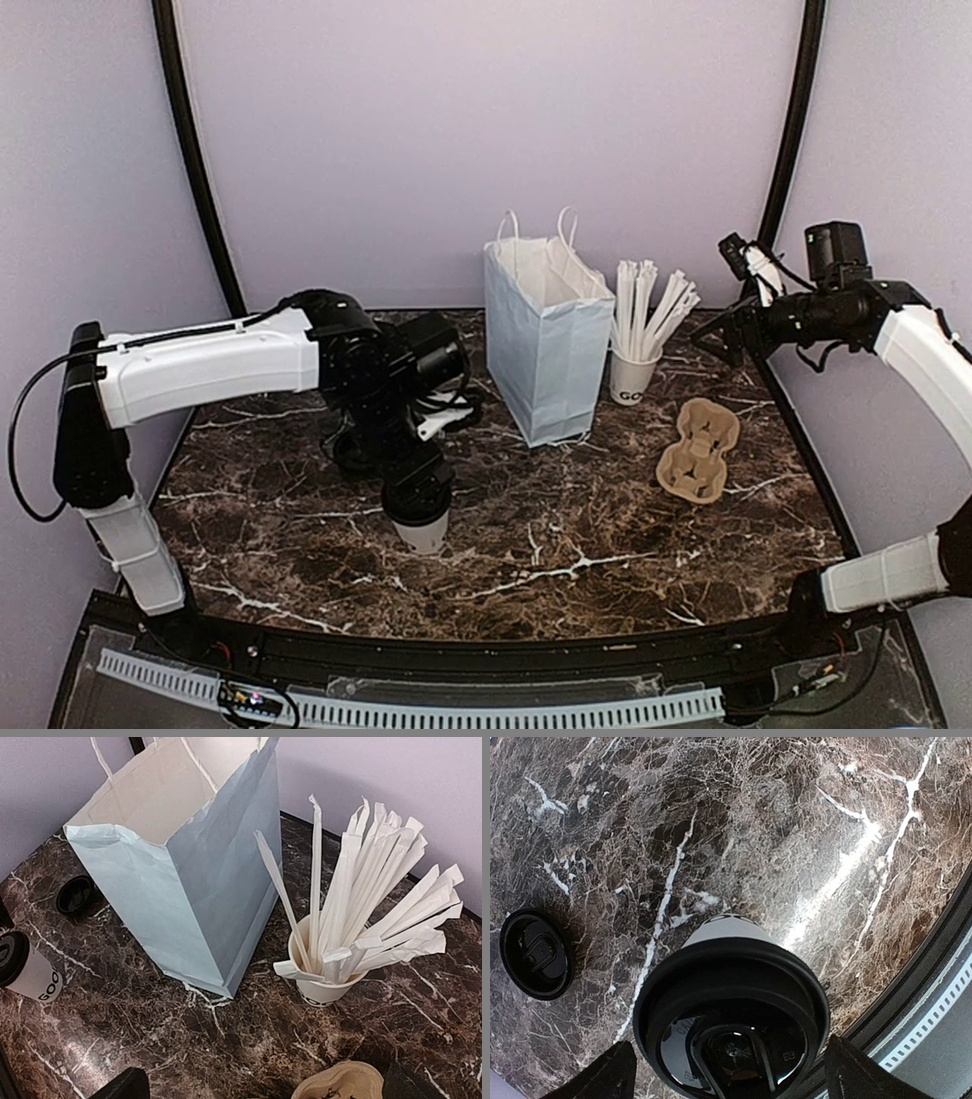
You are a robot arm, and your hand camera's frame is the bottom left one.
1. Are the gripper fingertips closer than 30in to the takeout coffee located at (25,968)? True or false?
true
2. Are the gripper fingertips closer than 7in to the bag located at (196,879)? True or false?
true
